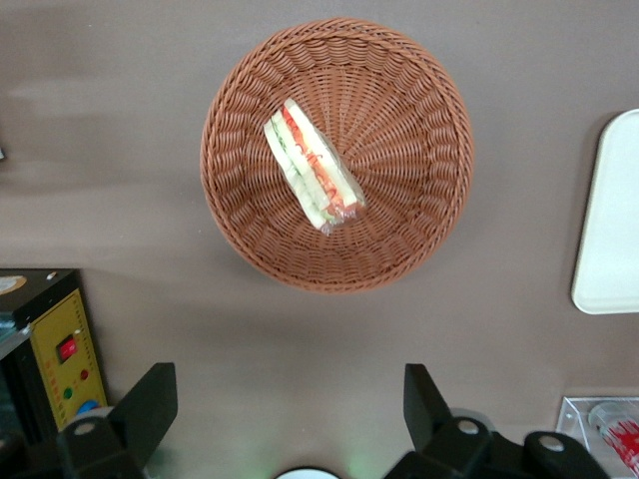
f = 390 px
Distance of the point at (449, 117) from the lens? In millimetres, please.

400 millimetres

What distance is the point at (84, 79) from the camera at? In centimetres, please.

43.9 centimetres

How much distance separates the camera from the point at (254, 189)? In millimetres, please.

469 millimetres

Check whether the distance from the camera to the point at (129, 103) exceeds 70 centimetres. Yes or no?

No

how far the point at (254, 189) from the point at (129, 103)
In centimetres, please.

17.3 centimetres

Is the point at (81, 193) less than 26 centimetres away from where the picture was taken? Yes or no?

No

